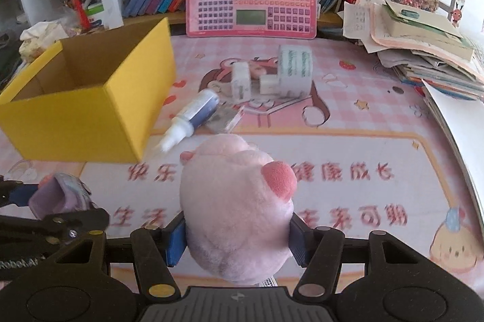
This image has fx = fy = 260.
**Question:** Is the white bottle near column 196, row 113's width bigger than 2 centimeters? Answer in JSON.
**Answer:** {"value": true}

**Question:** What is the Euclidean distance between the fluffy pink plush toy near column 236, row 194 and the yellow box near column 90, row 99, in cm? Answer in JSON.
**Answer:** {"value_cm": 20.7}

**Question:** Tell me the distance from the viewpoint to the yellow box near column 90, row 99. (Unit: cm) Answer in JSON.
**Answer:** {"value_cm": 23.0}

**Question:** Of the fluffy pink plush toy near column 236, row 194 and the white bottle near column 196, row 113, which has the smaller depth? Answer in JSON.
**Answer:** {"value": "fluffy pink plush toy"}

